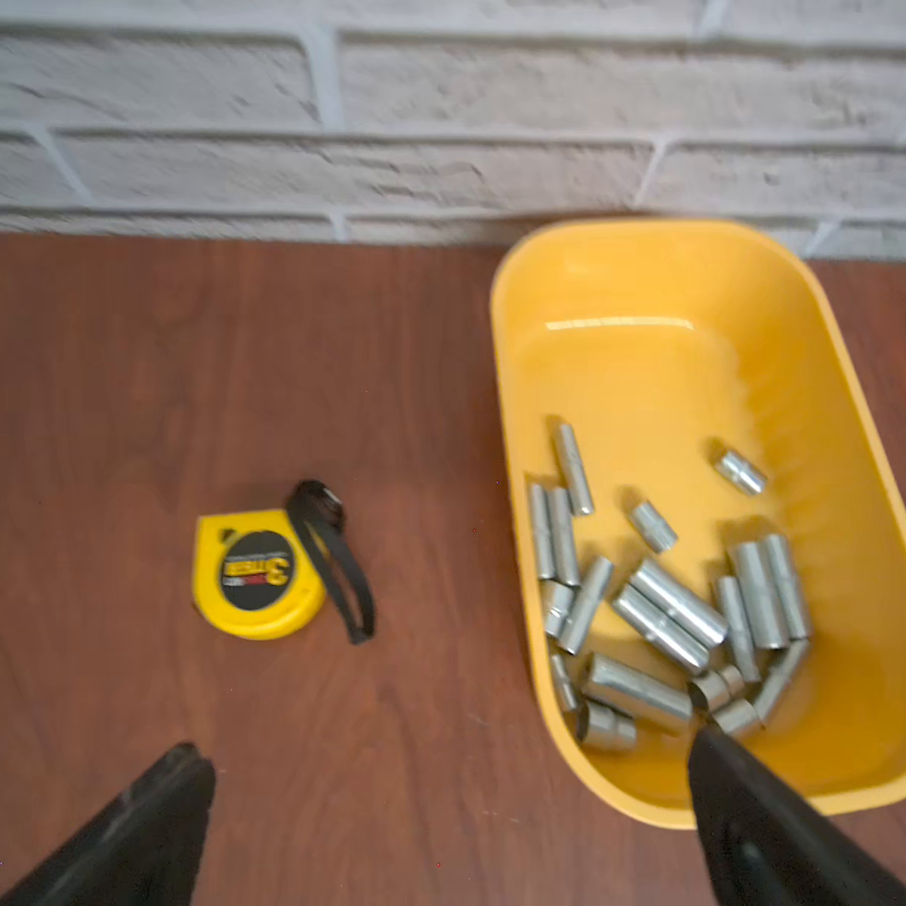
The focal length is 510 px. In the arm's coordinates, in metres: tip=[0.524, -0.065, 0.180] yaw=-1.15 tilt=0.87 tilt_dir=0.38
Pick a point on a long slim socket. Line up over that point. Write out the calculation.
Long slim socket: pixel (600, 571)
Spot straight below the gripper: (443, 708)
Gap right in the image ≈ 0.081 m
Gap up in the image ≈ 0.060 m
Image right, in the arm's axes = (cos(yaw), sin(yaw)) = (cos(-1.15), sin(-1.15)) = (0.408, -0.913)
Image up, in the arm's axes = (-sin(yaw), cos(yaw)) = (0.913, 0.408)
Move = gap right · image right + gap up · image up = 0.081 · (0.408, -0.913) + 0.060 · (0.913, 0.408) = (0.088, -0.049) m
Goal = tip + move = (0.524, -0.065) + (0.088, -0.049) = (0.612, -0.114) m
Length of the move = √(0.088² + (-0.049)²) = 0.101 m
Lined up to begin with (within 0.02 m)? 0.101 ≥ 0.02, so no
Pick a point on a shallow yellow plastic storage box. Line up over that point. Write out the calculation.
Shallow yellow plastic storage box: pixel (666, 334)
Spot straight below the gripper: (443, 708)
Gap right in the image ≈ 0.141 m
Gap up in the image ≈ 0.202 m
Image right, in the arm's axes = (cos(yaw), sin(yaw)) = (cos(-1.15), sin(-1.15)) = (0.408, -0.913)
Image up, in the arm's axes = (-sin(yaw), cos(yaw)) = (0.913, 0.408)
Move = gap right · image right + gap up · image up = 0.141 · (0.408, -0.913) + 0.202 · (0.913, 0.408) = (0.242, -0.046) m
Goal = tip + move = (0.524, -0.065) + (0.242, -0.046) = (0.766, -0.111) m
Length of the move = √(0.242² + (-0.046)²) = 0.246 m
Lined up to begin with (within 0.02 m)? 0.246 ≥ 0.02, so no
